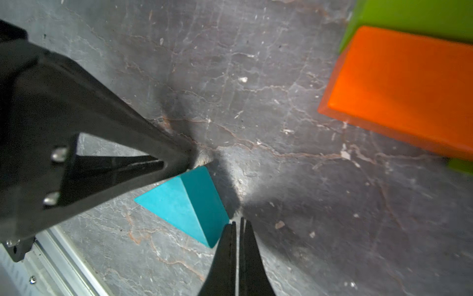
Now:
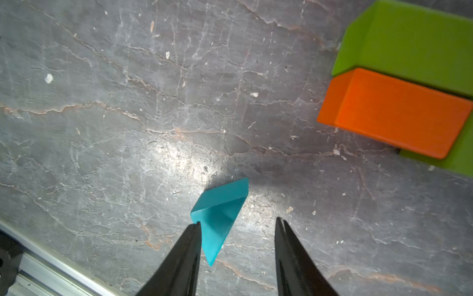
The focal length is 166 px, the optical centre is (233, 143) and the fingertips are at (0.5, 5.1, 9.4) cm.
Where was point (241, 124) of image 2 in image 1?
[227, 113]
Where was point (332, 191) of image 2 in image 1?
[339, 209]
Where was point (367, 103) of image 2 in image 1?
[378, 75]
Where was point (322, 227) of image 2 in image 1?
[323, 257]
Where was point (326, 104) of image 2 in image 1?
[327, 87]
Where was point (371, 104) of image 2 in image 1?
[383, 76]
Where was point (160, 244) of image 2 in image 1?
[141, 238]
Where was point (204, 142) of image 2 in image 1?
[189, 132]
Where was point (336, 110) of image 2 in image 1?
[333, 87]
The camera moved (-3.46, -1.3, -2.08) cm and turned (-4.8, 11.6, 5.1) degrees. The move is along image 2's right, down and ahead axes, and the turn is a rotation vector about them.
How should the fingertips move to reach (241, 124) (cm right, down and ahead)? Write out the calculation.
In image 1: (227, 113)
Lens distortion: small
Corrected for the turn = (227, 113) rotated by (4.8, -11.6, -5.1) degrees = (189, 99)
Parallax in x = 189 - 241 = -52 px
Pixels from centre = 189 - 233 = -44 px
Depth = (focal length · move right - pixels from centre · move ahead) / parallax = (166 · (-3.46) - (-44) · (-2.08)) / (-52) = (-574.36 - 91.52) / (-52) = -665.88 / (-52) = 12.8 cm
Right of the camera = (x - centre x) · depth / focal length = (241 - 233) · 12.8 / 166 = 0.6 cm
Down from the camera = (y - centre y) · depth / focal length = (124 - 143) · 12.8 / 166 = -1.5 cm
Offset = (right, down, depth) - fingertips = (0.6, -1.5, 12.8) - (0.5, 5.1, 9.4) = (0.1, -6.6, 3.4) cm
If I closed now, would that point be between the fingertips? no
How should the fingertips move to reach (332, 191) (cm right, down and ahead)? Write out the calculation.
In image 1: (339, 209)
Lens distortion: small
Corrected for the turn = (339, 209) rotated by (4.8, -11.6, -5.1) degrees = (299, 181)
Parallax in x = 299 - 332 = -33 px
Pixels from centre = 299 - 233 = 66 px
Depth = (focal length · move right - pixels from centre · move ahead) / parallax = (166 · (-3.46) - 66 · (-2.08)) / (-33) = (-574.36 - (-137.28)) / (-33) = -437.08 / (-33) = 13.2 cm
Right of the camera ≈ 8.0 cm
Down from the camera ≈ 3.5 cm
Offset = (right, down, depth) - fingertips = (8.0, 3.5, 13.2) - (0.5, 5.1, 9.4) = (7.5, -1.6, 3.8) cm
If I closed now, would that point be between the fingertips? no
